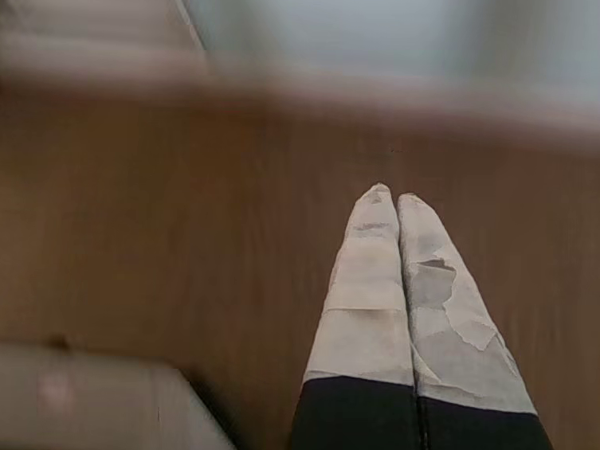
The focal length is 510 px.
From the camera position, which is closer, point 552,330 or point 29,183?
point 552,330

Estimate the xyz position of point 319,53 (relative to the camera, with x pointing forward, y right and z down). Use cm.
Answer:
(82.0, 3.3, -27.2)

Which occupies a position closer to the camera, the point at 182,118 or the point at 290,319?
the point at 290,319

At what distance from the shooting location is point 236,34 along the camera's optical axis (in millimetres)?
823

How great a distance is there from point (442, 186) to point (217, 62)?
1.455 ft

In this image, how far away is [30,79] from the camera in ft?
3.44

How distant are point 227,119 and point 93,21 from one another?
0.27 meters

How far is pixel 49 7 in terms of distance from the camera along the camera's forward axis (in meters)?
0.99

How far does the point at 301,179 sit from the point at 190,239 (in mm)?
217

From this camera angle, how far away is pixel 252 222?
88.6 centimetres

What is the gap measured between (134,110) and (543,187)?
2.499 feet

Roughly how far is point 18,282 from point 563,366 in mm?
889

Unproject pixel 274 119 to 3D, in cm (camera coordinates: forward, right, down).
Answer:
(96.3, -4.5, -19.6)

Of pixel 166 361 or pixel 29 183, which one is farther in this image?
pixel 29 183

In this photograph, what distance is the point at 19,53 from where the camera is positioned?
1.00 meters

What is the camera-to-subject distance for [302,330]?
2.647ft

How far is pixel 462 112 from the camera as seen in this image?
2.828ft

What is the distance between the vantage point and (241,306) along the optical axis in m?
0.83

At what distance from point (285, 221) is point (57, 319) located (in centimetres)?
39.9

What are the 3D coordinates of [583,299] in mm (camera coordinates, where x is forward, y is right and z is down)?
(780, 455, 119)

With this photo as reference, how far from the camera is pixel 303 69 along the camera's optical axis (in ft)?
2.83
